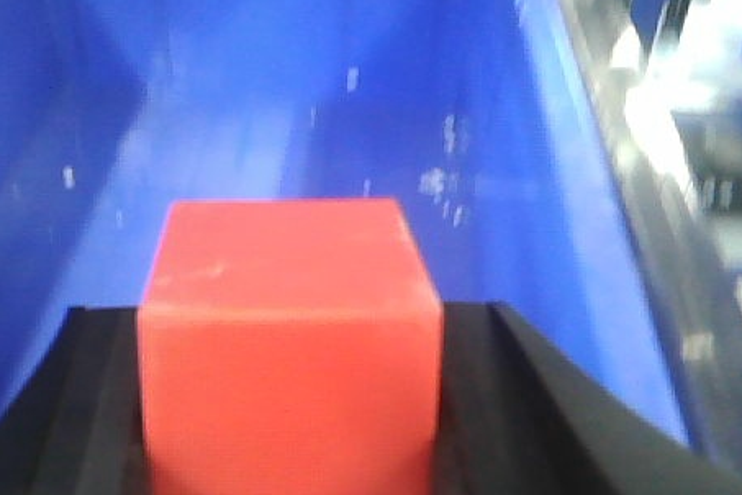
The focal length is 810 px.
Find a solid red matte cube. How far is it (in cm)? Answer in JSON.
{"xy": [290, 322], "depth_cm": 9.0}
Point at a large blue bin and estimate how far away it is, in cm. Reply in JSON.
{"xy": [85, 56], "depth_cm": 63.3}
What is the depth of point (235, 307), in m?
0.090
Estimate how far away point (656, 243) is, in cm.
50.2
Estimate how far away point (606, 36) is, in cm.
62.7
